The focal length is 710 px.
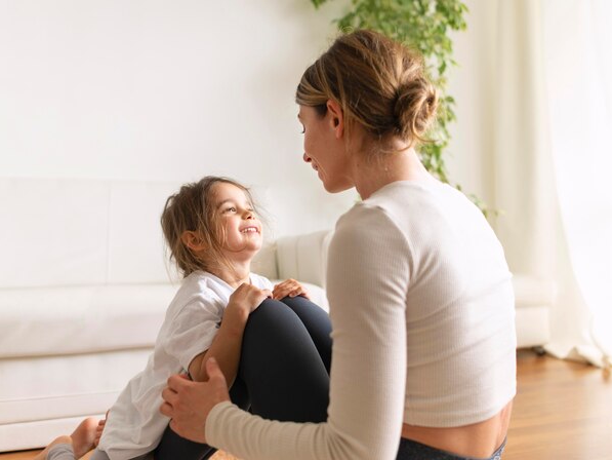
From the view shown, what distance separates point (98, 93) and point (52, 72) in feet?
0.71

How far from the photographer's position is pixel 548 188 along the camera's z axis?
12.0ft

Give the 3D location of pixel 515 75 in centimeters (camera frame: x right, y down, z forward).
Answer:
(114, -84, 386)

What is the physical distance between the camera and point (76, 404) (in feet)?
6.93

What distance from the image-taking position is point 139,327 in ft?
7.14

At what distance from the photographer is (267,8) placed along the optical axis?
360cm

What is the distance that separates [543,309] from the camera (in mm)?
3375

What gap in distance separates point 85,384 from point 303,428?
1.41m

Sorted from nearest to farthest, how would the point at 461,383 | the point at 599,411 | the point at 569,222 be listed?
the point at 461,383
the point at 599,411
the point at 569,222

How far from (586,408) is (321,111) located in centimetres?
189

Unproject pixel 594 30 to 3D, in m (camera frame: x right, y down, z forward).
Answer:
(1.34, -0.93, 3.30)

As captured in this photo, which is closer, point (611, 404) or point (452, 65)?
point (611, 404)

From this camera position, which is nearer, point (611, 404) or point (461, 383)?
point (461, 383)

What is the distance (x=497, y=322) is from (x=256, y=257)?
83.4 inches

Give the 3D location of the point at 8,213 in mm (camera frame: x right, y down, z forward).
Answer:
(-1172, -67, 2797)

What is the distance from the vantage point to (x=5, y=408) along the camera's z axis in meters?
2.04

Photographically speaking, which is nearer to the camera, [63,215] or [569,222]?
[63,215]

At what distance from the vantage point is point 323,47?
376cm

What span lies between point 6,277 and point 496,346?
2.30m

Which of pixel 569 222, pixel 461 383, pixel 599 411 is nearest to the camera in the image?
pixel 461 383

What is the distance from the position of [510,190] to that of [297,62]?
136 cm

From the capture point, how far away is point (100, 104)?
3252 millimetres

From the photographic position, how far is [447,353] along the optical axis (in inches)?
34.9
